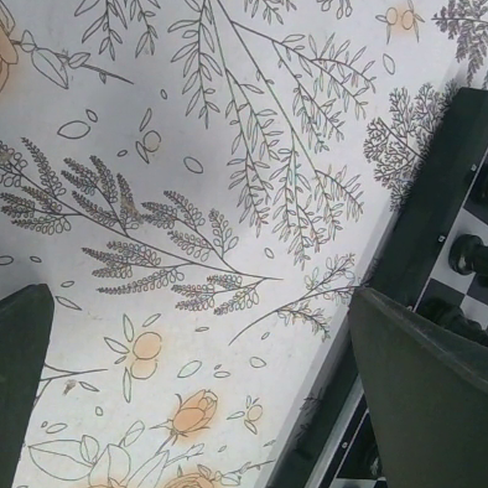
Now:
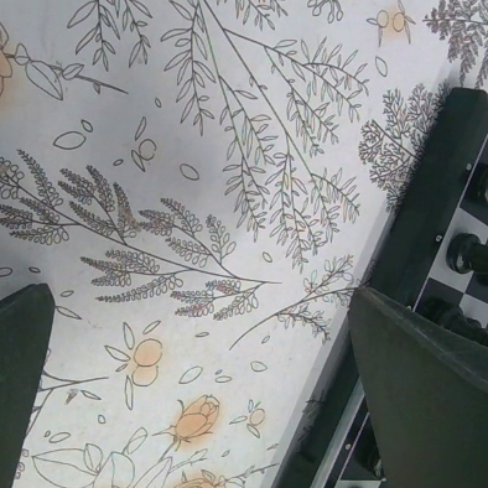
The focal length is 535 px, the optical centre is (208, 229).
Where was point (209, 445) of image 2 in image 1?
[206, 440]
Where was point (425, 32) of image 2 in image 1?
[434, 31]
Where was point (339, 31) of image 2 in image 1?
[348, 27]
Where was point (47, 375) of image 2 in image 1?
[46, 366]
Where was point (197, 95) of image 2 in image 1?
[203, 88]
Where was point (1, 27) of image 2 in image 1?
[8, 13]
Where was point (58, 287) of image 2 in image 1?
[59, 279]
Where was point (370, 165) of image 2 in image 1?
[375, 163]
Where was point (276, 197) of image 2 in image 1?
[280, 193]
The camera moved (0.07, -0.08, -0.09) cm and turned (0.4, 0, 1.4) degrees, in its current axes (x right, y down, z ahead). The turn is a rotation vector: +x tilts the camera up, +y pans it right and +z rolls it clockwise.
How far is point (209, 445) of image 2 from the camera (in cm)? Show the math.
Same point in image 1: (206, 440)
Lens distortion: small
Without the rotation = (206, 440) rotated by (-0.4, 0, -1.4) degrees = (211, 444)
Parallax in x = 211 − 209 = 2 px, too small to triangulate
Depth by eye ≈ 20.3 cm
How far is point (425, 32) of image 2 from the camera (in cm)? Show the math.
Same point in image 1: (434, 31)
Lens distortion: small
Without the rotation = (434, 31) rotated by (-0.4, 0, -1.4) degrees = (429, 30)
Parallax in x = 429 − 425 = 4 px, too small to triangulate
Depth by eye ≈ 20.8 cm
